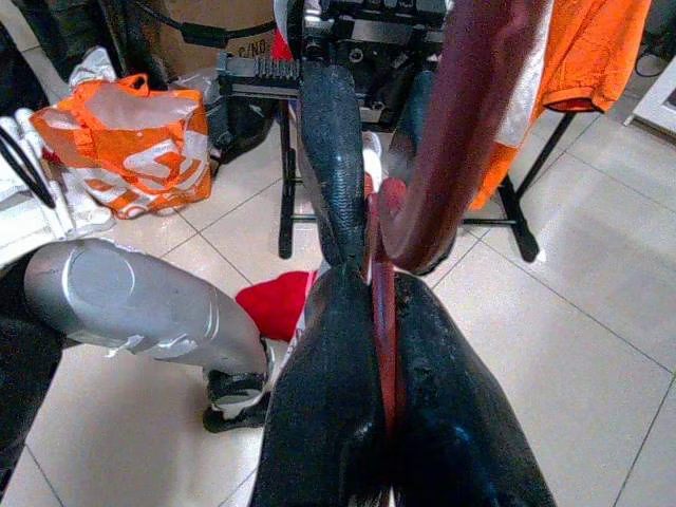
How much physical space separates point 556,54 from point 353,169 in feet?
2.608

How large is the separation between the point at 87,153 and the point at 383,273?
3.492ft

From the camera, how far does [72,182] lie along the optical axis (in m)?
1.180

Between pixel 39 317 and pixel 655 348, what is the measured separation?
1195 millimetres

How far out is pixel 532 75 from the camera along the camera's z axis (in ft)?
2.364

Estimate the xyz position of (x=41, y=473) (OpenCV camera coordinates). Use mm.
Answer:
(-562, 424, 806)

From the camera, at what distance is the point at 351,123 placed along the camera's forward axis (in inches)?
5.06

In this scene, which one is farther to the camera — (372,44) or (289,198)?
(289,198)

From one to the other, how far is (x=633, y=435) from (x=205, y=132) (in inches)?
46.34

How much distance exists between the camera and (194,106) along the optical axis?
0.967m

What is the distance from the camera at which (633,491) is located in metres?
0.832

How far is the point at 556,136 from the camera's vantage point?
1.008 metres

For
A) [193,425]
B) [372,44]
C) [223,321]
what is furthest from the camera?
[193,425]

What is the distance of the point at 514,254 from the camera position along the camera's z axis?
3.722 ft

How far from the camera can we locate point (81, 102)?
941mm

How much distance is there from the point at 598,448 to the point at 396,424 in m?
1.040

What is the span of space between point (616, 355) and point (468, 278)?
1.217 ft

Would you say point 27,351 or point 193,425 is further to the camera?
point 193,425

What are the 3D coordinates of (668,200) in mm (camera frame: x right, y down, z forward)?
(987, -150, 1260)

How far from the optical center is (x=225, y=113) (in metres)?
1.241

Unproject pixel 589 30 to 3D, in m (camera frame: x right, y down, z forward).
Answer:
(0.411, -0.359, 0.687)

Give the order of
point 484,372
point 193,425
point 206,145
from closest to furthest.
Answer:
point 484,372, point 193,425, point 206,145

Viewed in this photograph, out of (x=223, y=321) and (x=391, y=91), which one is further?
(x=223, y=321)
